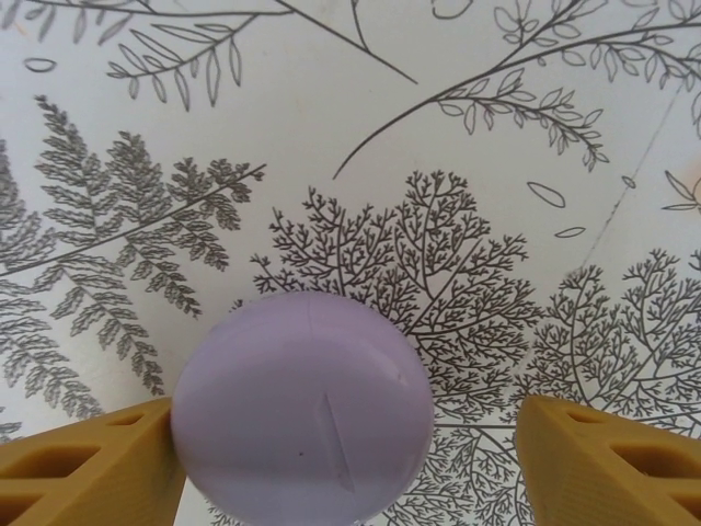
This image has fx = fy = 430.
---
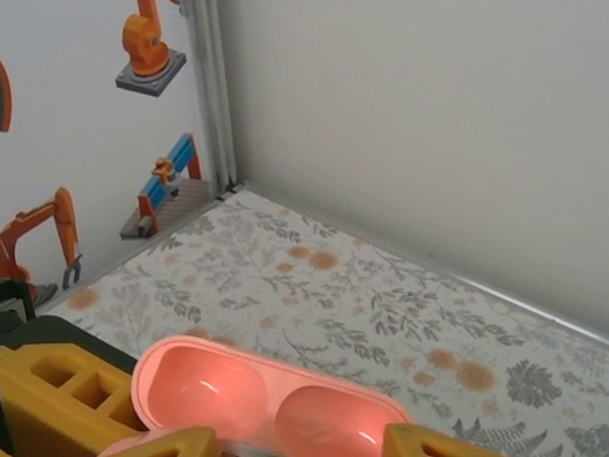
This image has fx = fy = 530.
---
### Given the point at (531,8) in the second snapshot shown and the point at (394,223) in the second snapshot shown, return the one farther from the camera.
The point at (394,223) in the second snapshot shown.

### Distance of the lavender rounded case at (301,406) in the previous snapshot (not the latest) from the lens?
About 0.077 metres.

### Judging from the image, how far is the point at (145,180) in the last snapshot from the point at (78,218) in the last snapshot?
About 0.123 metres.

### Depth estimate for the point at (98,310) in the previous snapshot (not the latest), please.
About 0.088 metres.

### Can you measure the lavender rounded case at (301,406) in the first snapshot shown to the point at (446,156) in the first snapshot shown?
About 0.053 metres.

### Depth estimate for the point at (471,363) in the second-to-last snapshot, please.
About 0.095 metres.

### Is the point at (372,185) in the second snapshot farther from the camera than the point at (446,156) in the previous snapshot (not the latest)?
Yes.

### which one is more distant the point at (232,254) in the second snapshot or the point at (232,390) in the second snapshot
The point at (232,254) in the second snapshot.

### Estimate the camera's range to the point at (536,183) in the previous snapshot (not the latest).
About 0.084 metres.

